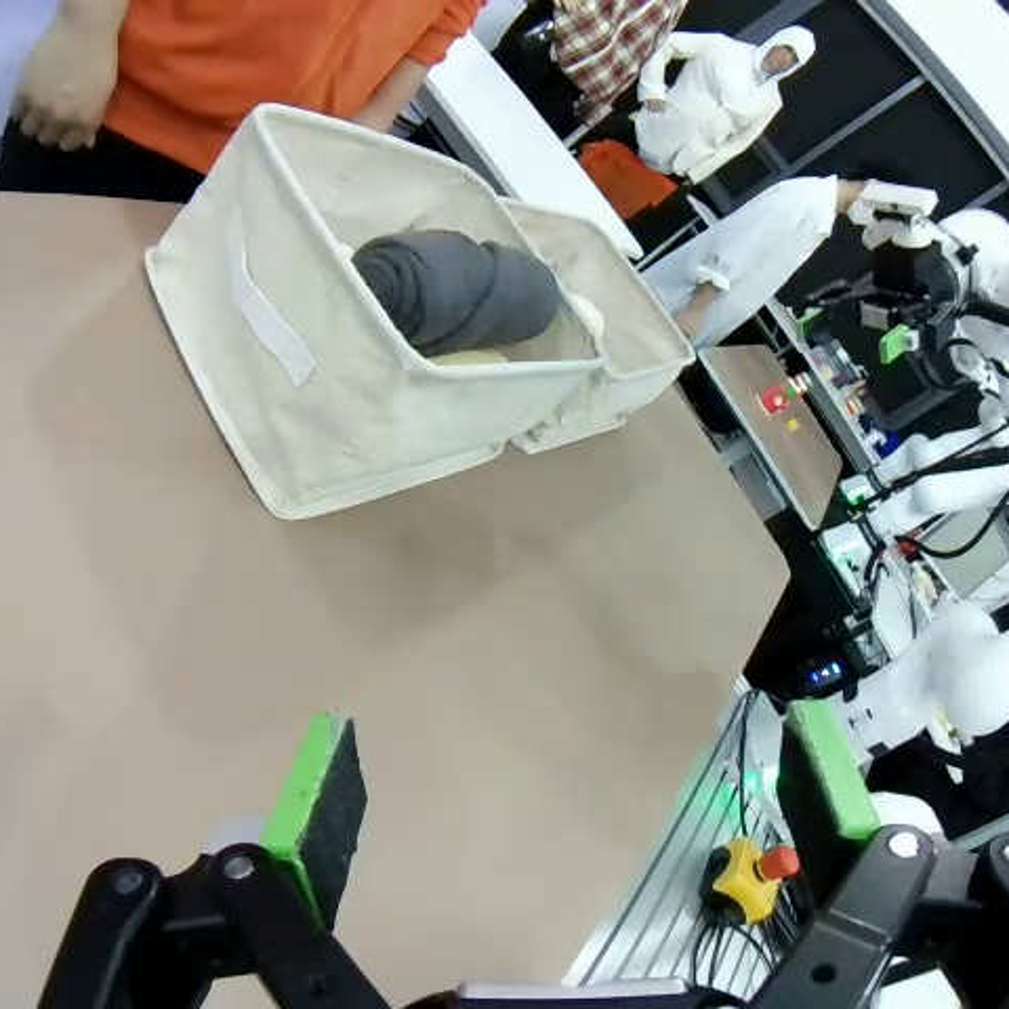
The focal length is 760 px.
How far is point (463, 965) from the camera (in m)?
0.355
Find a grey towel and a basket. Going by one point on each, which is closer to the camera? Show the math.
Grey towel: at (459, 286), depth ≈ 45.5 cm
Basket: at (312, 316), depth ≈ 38.5 cm
Depths: 38.5 < 45.5
Closer to the camera: basket
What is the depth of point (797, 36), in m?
2.635
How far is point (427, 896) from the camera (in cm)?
36.6
